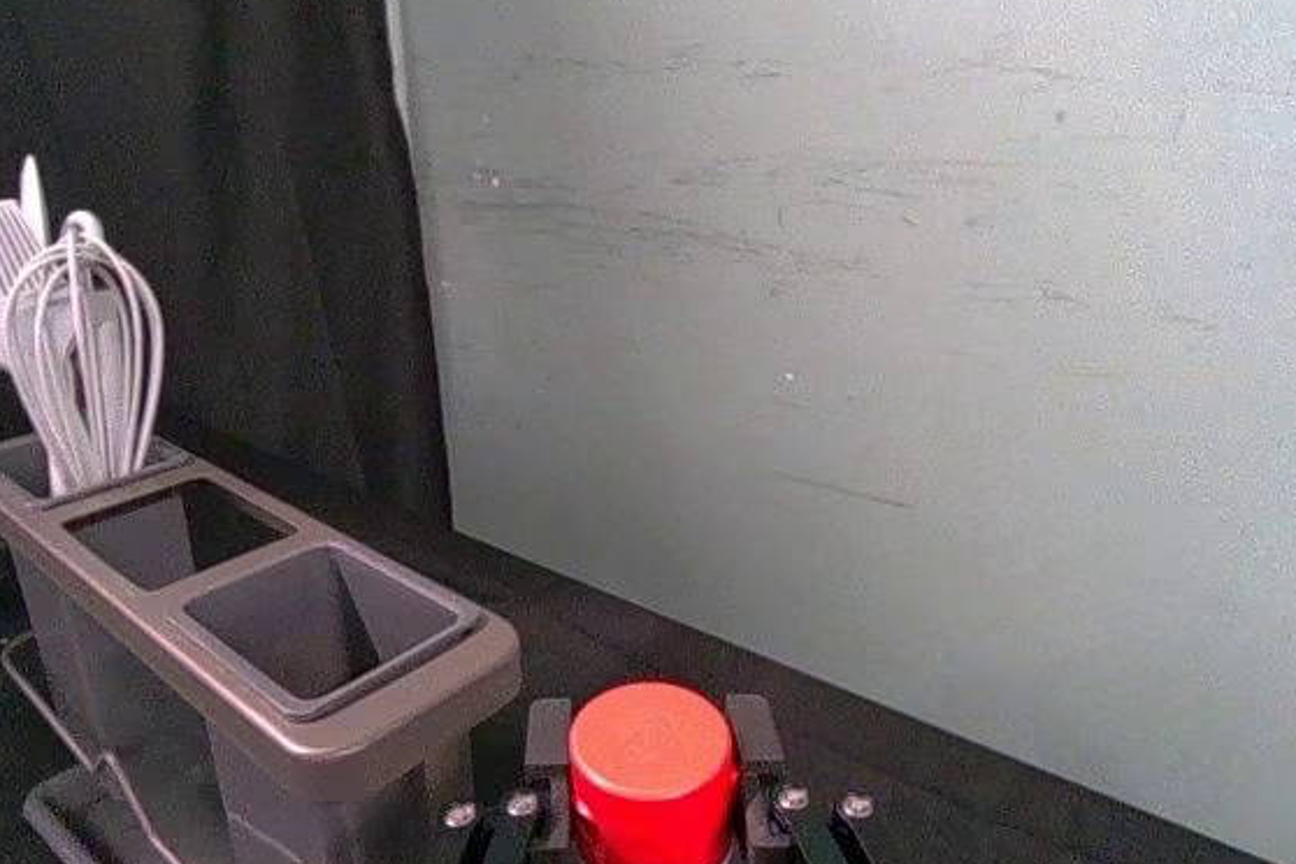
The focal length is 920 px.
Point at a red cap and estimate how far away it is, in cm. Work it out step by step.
Position in the image: (651, 753)
Endpoints: (572, 788), (735, 788)
Size in pixels = 735 - 572 = 163 px
True size ≈ 2.5 cm
Distance from the camera = focal length × true size / size in pixels = 920 × 2.5 / 163 = 14.1 cm
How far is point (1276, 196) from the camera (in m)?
0.522
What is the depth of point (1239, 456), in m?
0.572
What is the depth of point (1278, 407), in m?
0.551
